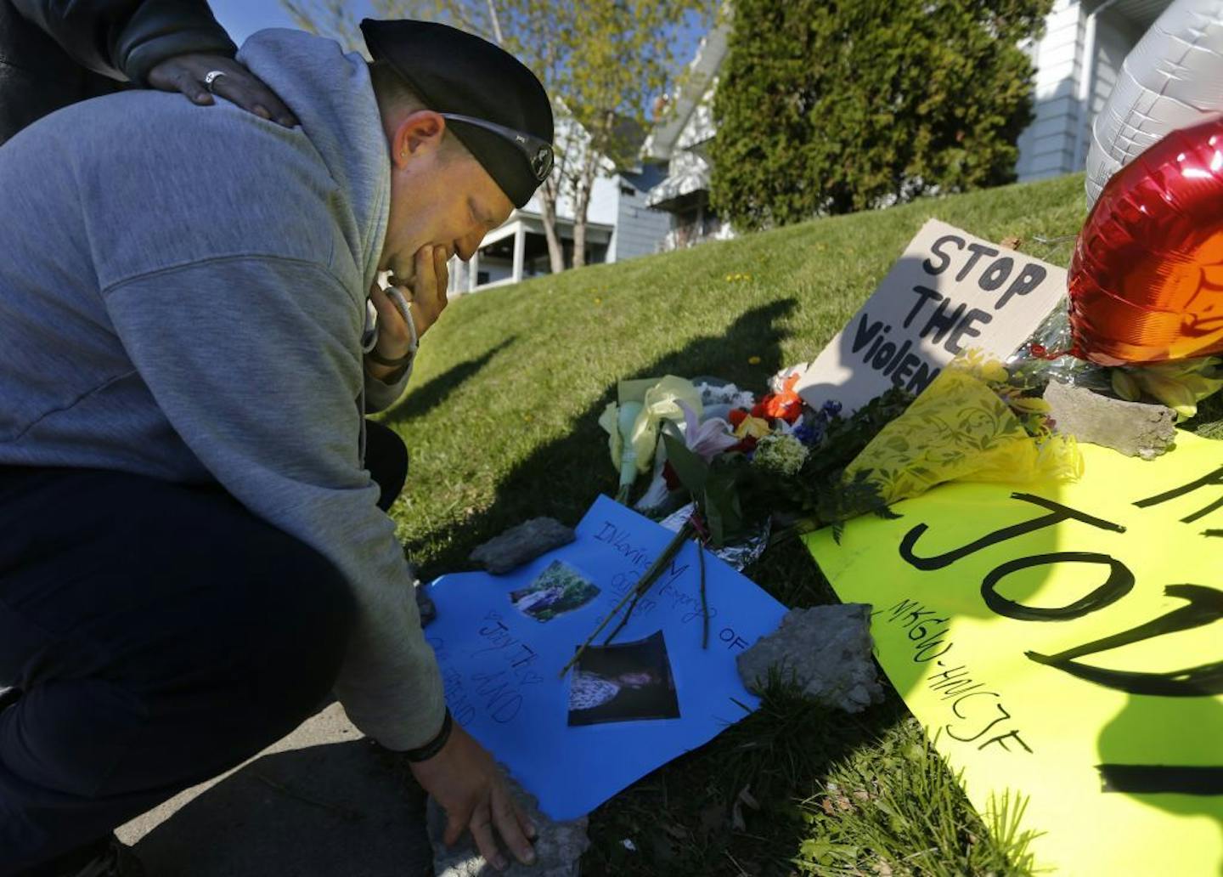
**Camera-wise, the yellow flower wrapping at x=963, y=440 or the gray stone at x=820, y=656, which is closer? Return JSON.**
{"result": "gray stone"}

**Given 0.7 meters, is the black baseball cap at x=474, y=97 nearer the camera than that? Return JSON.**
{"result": false}

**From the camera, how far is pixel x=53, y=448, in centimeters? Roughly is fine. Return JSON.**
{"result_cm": 88}

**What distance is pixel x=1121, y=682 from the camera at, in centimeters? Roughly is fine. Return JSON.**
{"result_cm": 104}

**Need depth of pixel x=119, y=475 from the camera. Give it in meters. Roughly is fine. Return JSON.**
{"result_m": 0.89}

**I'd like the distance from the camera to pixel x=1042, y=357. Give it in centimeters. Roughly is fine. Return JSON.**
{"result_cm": 166}

